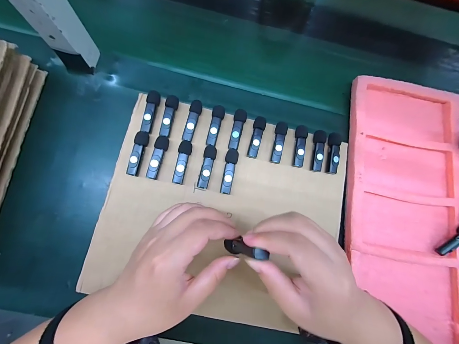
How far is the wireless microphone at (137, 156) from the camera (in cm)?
31.5
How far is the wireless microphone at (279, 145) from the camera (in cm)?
33.8
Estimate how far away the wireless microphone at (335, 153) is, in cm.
34.2
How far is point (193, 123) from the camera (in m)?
0.323
